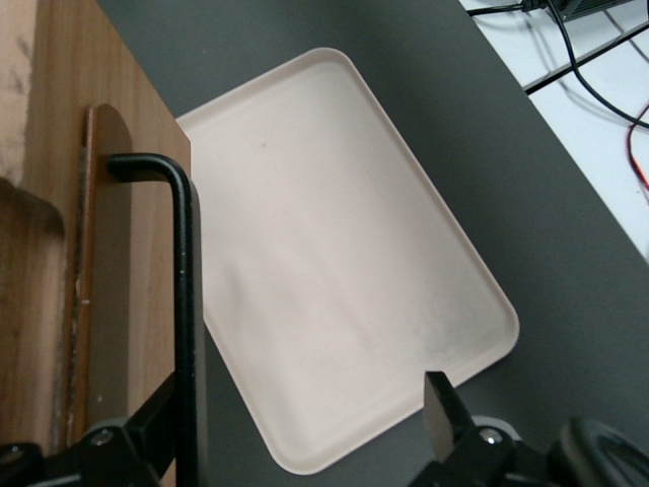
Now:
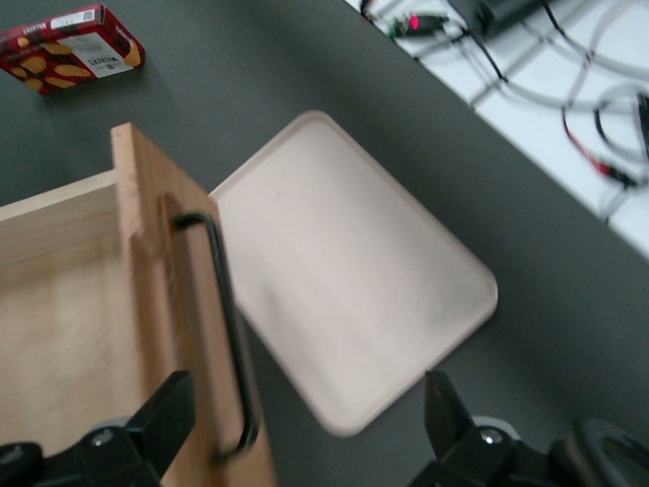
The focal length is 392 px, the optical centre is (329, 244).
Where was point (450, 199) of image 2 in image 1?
[482, 204]
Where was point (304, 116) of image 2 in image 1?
[319, 52]
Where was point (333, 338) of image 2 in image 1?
[304, 349]
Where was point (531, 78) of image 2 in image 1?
[602, 79]
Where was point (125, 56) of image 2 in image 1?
out of view
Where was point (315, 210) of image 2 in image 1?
[311, 179]
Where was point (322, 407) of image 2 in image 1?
[275, 435]
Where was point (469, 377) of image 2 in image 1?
hidden
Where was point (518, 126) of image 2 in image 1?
[576, 134]
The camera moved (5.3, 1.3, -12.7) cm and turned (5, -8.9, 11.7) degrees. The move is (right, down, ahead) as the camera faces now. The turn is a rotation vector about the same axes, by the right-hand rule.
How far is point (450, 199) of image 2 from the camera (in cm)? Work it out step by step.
Match in image 1: (482, 204)
Lens distortion: small
With the camera's turn undone = (482, 204) rotated by (-5, 8.9, -11.7) degrees = (546, 198)
Parallax in x = 546 - 450 = 96 px
Pixels from centre = 546 - 329 = 217 px
Depth = (focal length * move right - pixels from centre * move ahead) / parallax = (392 * 5.3 - 217 * (-12.7)) / 96 = (2077.6 - (-2755.9)) / 96 = 4833.5 / 96 = 50.3 cm
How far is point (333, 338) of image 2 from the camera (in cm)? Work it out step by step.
Match in image 1: (304, 349)
Lens distortion: small
With the camera's turn undone = (304, 349) rotated by (-5, 8.9, -11.7) degrees = (391, 384)
Parallax in x = 391 - 333 = 58 px
Pixels from centre = 391 - 329 = 62 px
Depth = (focal length * move right - pixels from centre * move ahead) / parallax = (392 * 5.3 - 62 * (-12.7)) / 58 = (2077.6 - (-787.4)) / 58 = 2865 / 58 = 49.4 cm
